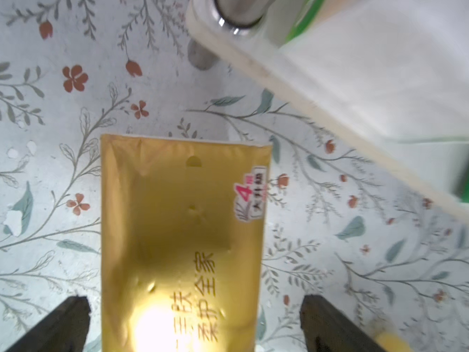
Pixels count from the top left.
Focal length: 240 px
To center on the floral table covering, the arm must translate left.
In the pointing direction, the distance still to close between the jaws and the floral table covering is 10 cm.
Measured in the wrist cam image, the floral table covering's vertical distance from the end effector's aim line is 8 cm up.
